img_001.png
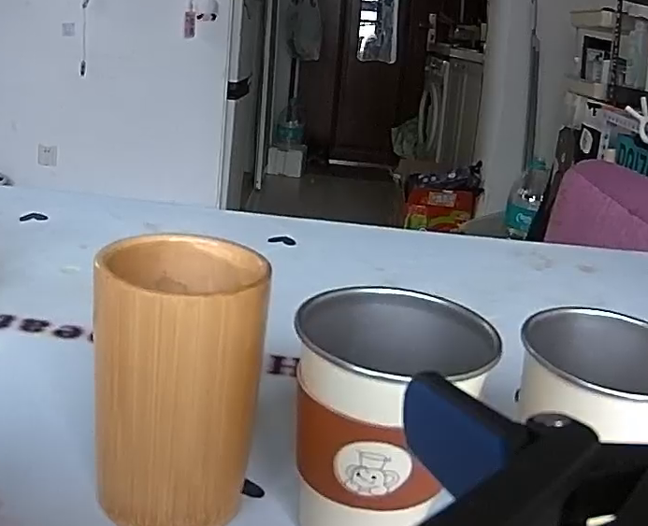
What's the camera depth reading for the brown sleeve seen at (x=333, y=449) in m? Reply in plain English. The brown sleeve seen at (x=333, y=449) sits 0.25 metres from the camera.
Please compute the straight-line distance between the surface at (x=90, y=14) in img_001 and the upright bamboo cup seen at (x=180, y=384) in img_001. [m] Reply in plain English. Going straight from the surface at (x=90, y=14) in img_001 to the upright bamboo cup seen at (x=180, y=384) in img_001 covers 2.47 metres.
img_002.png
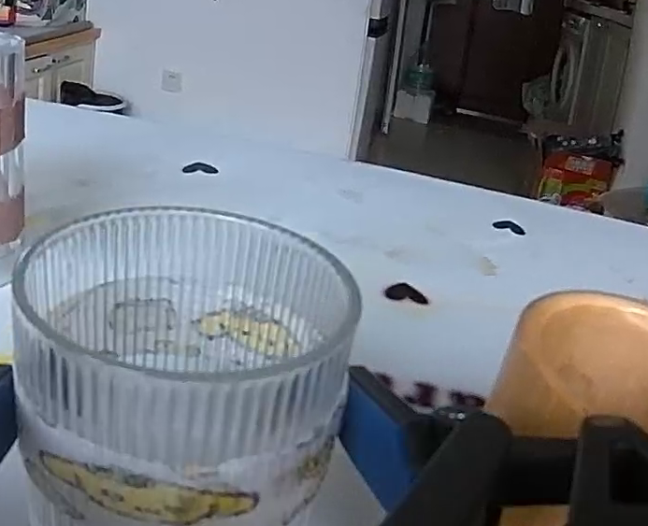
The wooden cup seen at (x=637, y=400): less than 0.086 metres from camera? no
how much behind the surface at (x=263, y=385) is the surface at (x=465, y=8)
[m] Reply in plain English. The camera's distance to the surface at (x=465, y=8) is greater than its distance to the surface at (x=263, y=385) by 3.88 metres.
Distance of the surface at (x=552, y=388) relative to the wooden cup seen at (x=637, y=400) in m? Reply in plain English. The 3D distance between the wooden cup seen at (x=637, y=400) and the surface at (x=552, y=388) comes to 0.06 metres.
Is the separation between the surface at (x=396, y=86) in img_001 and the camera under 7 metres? yes
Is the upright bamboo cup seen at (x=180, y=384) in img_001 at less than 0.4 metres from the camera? yes
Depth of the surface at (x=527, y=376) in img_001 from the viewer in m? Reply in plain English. Looking through the camera, the surface at (x=527, y=376) in img_001 is about 0.26 metres away.
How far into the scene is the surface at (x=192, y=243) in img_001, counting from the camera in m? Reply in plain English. The distance from the camera to the surface at (x=192, y=243) in img_001 is 0.29 metres.
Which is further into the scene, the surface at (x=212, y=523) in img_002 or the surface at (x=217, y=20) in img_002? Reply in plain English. Of the surface at (x=212, y=523) in img_002 and the surface at (x=217, y=20) in img_002, the more distant from the viewpoint is the surface at (x=217, y=20) in img_002.
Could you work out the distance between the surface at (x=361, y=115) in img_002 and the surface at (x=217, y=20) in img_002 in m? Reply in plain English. The actual distance between the surface at (x=361, y=115) in img_002 and the surface at (x=217, y=20) in img_002 is close to 0.62 metres.
